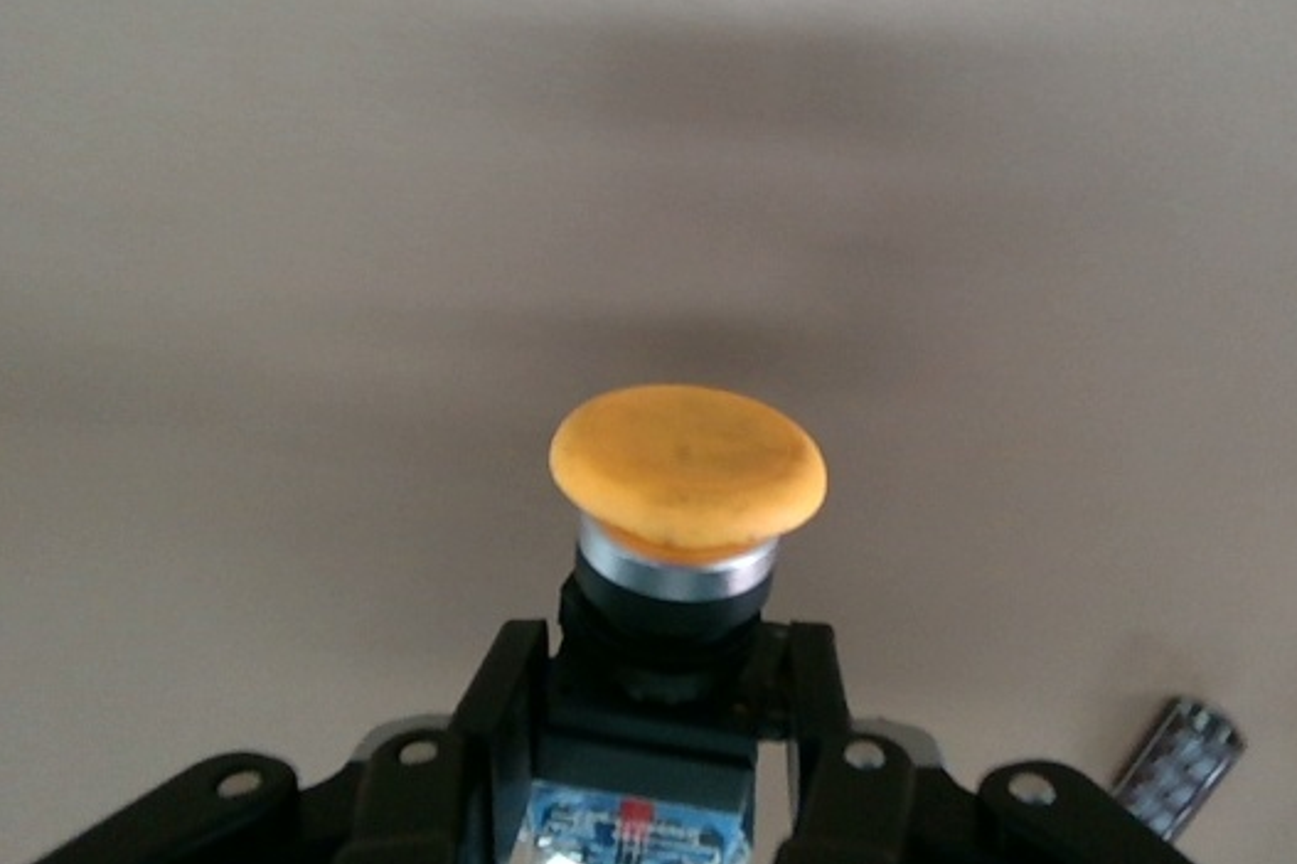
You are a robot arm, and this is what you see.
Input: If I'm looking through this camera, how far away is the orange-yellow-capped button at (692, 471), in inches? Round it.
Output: 5 in
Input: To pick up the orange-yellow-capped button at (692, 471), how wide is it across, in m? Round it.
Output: 0.04 m
